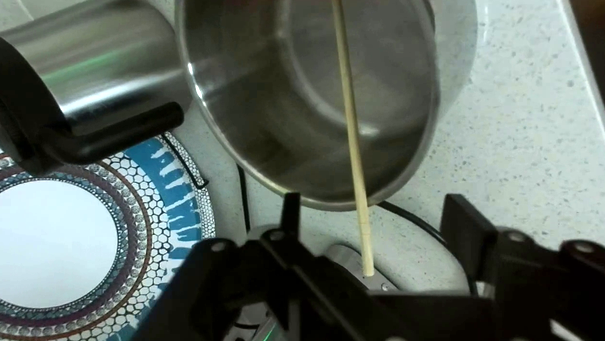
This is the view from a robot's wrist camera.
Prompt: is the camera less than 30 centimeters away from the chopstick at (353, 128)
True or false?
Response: true

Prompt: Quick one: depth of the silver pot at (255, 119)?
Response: 27.7 centimeters

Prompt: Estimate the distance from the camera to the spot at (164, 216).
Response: 51.5 centimeters

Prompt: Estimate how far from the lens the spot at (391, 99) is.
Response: 28.0 centimeters

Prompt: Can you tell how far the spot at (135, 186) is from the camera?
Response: 50.3 centimeters

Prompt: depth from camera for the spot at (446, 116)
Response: 26.9 centimeters

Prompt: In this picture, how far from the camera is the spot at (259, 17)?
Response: 27.5 centimeters

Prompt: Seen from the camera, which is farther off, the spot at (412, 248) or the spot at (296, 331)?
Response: the spot at (412, 248)

